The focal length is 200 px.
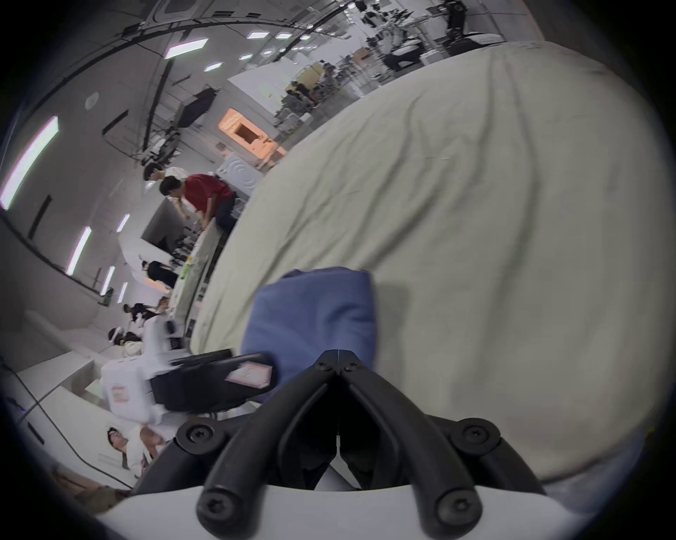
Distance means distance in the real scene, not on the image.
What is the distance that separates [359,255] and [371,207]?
8.3 cm

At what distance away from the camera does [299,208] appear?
0.463m

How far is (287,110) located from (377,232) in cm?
710.3

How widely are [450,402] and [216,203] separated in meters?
2.221

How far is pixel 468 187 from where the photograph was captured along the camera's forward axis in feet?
0.619

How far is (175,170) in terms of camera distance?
1.528 metres

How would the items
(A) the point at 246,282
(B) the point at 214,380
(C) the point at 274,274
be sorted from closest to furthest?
(B) the point at 214,380 < (C) the point at 274,274 < (A) the point at 246,282

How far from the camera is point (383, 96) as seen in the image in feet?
1.755

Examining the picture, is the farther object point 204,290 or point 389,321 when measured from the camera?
point 204,290

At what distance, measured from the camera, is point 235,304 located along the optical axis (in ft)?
1.580

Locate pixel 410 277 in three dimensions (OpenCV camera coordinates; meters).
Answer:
(0.074, 0.007, 0.197)

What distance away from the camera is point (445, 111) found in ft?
0.901

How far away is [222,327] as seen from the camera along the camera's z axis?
19.13 inches

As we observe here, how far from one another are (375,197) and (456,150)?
5.79 inches

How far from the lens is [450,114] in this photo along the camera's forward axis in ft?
0.861

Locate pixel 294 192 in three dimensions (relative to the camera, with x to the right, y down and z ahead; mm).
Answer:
(-128, -230, 555)

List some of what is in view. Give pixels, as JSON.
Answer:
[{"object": "shirt", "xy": [314, 313]}]

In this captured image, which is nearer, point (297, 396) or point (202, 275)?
point (297, 396)
